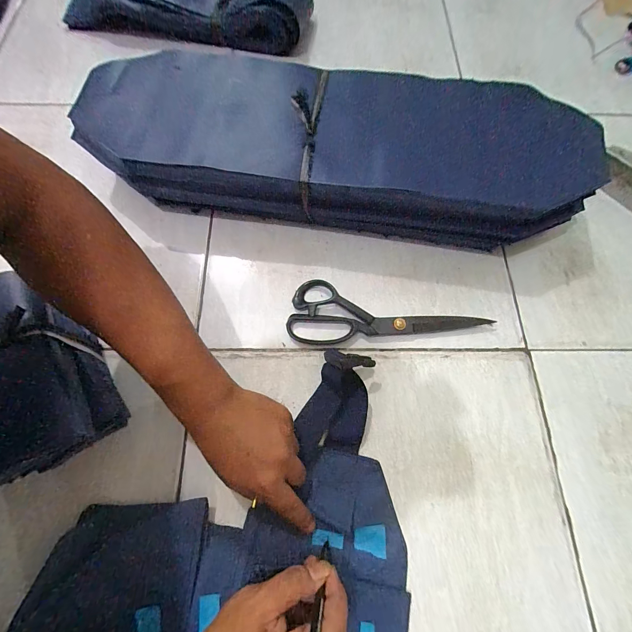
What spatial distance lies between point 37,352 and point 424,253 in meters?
0.433

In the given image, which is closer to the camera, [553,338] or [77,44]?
[553,338]

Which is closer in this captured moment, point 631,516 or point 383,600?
point 383,600

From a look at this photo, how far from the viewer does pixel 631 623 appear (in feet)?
0.985

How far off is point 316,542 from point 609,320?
43.5 cm

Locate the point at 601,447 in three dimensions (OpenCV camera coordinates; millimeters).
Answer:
(313, 144, 350)

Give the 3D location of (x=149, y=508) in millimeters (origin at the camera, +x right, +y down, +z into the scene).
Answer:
(-163, 189, 314)

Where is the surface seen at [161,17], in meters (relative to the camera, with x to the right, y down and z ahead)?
(-0.248, -0.478, 0.512)

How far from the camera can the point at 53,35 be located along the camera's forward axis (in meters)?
0.569

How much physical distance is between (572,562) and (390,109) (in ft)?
1.656

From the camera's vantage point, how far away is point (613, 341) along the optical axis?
1.283 ft

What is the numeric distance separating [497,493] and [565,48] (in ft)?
2.463

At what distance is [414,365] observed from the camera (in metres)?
0.379

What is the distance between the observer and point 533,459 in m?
0.345

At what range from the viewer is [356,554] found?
12.20 inches

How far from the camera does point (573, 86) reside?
589 millimetres

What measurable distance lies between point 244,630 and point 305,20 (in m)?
0.788

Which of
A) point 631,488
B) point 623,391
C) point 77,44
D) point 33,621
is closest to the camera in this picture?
point 33,621

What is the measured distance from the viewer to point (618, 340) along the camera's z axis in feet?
1.283

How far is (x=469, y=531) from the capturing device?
0.322 meters

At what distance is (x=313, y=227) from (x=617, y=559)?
490 millimetres

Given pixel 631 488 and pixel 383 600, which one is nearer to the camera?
pixel 383 600

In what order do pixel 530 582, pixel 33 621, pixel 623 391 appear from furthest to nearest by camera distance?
pixel 623 391 > pixel 530 582 > pixel 33 621
